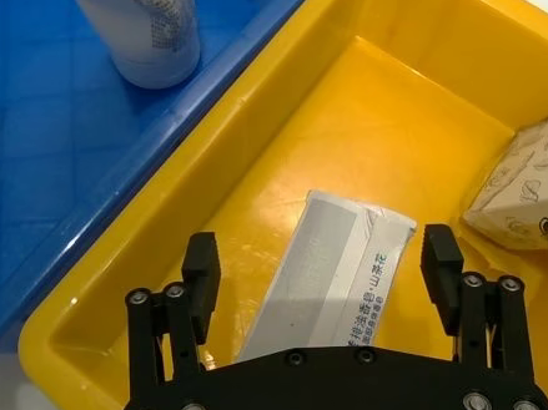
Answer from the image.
whats closer to the camera the small yellow bin at (x=212, y=146) or the point at (x=453, y=33)
A. the small yellow bin at (x=212, y=146)
B. the point at (x=453, y=33)
-> A.
Of the point at (x=478, y=13) and the point at (x=38, y=72), which one is farther from the camera?
A. the point at (x=478, y=13)
B. the point at (x=38, y=72)
-> B.
Give me the range from the camera to the point at (x=120, y=345).
A. 42.6 centimetres
B. 15.3 centimetres
C. 21.5 centimetres
D. 30.3 centimetres
-> C.
Distance of the point at (x=167, y=180) from the lens?
A. 17.9 centimetres
B. 35.7 centimetres
C. 25.3 centimetres
-> A.
Guess how far the point at (x=286, y=227) is from the lens.
A. 14.5 centimetres
B. 69.3 centimetres
C. 41.2 centimetres
D. 24.5 centimetres
-> D.
Find the distance between the point at (x=488, y=254) and the camera.
A. 17.0 centimetres
B. 12.0 centimetres
C. 24.0 centimetres
-> C.
